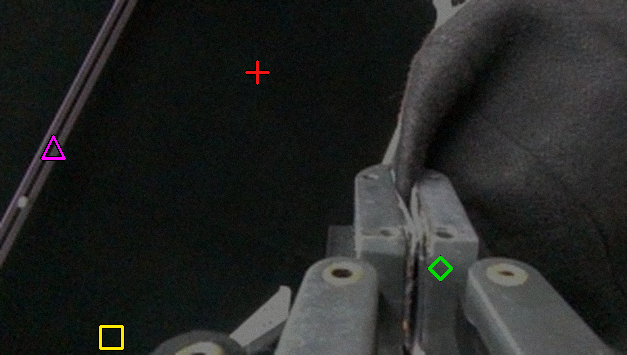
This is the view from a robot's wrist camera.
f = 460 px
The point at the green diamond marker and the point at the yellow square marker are 1.34 metres apart.
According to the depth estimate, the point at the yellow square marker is 1.24 metres from the camera.
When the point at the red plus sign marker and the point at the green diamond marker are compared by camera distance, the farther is the point at the red plus sign marker.
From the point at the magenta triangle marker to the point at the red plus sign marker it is 0.52 metres.
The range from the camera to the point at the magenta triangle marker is 1.07 metres.
